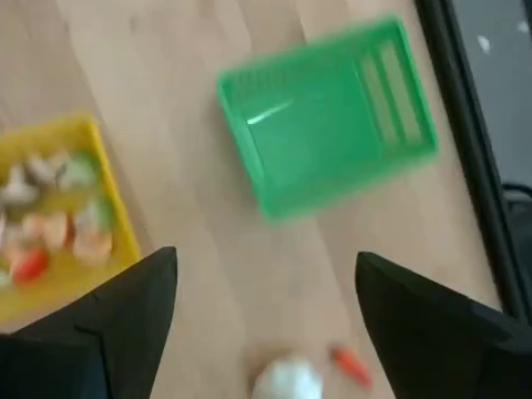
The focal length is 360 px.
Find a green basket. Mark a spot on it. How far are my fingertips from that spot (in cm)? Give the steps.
Where the fingertips would meet: at (271, 264), depth: about 10.9 cm
Green basket: at (326, 114), depth: about 32.0 cm
Ahead = object depth - fingertip depth = 32.0 - 10.9 = 21.1 cm
Right of the fingertips: about 6.9 cm
Down from the fingertips: about -9.7 cm
Distance = sqrt(ahead^2 + right^2 + down^2) = sqrt(21.1^2 + 6.9^2 + (-9.7)^2) = 24.2 cm
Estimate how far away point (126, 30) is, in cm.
28.9
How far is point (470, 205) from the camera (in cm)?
35.3
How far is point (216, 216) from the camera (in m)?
0.312
